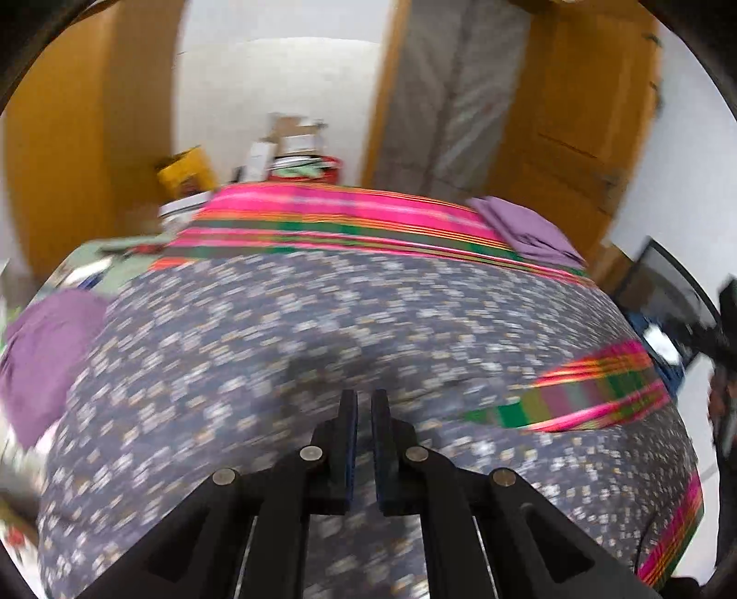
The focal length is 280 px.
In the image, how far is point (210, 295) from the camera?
0.757 ft

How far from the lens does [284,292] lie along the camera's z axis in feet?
0.827

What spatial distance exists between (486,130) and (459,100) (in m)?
0.254

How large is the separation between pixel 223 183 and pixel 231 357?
133.3cm

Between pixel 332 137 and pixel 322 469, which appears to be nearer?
pixel 322 469

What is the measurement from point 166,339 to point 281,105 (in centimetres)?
123.5

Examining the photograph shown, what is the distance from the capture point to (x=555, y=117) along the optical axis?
797 millimetres

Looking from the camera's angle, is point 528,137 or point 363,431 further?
point 528,137

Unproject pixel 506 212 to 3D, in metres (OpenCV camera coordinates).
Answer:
(0.278, -0.220, 0.474)

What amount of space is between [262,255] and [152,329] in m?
0.139

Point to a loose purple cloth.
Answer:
[42,346]

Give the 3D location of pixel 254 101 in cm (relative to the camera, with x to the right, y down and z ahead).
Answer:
(-49.0, -98.1, 88.4)

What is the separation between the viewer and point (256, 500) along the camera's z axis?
2.40 inches

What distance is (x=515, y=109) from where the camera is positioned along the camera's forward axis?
1103 millimetres

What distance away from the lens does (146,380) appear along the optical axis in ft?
0.523

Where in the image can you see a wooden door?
(585, 102)

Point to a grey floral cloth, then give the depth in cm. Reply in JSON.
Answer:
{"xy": [323, 332], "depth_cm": 23.0}

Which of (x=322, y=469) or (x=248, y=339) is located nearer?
(x=322, y=469)

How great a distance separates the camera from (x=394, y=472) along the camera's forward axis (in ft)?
0.236

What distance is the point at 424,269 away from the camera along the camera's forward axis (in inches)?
12.38

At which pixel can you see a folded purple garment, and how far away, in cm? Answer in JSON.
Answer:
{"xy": [525, 226], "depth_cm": 44.9}
